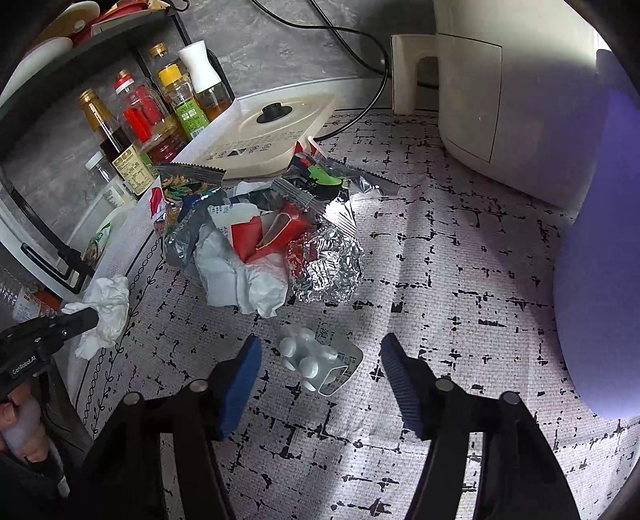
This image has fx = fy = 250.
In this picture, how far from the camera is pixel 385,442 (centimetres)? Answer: 10.6 centimetres from the camera.
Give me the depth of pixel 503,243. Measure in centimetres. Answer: Somewhere near 15.1 centimetres.
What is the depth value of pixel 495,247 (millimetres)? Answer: Roughly 151 millimetres from the viewpoint.
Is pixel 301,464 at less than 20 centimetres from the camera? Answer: yes
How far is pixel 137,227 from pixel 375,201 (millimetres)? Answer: About 304 millimetres.
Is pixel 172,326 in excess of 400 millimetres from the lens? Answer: no
